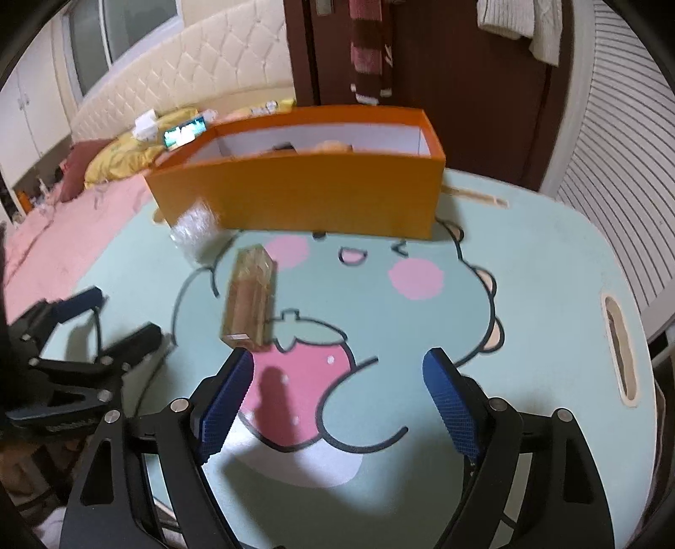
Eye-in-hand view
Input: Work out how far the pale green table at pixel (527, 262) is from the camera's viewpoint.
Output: 164mm.
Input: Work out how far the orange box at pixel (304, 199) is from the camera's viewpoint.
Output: 169mm.
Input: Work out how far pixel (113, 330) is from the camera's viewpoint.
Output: 148mm.
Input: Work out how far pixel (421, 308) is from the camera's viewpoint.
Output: 147mm.
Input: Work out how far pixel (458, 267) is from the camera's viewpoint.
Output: 165mm.
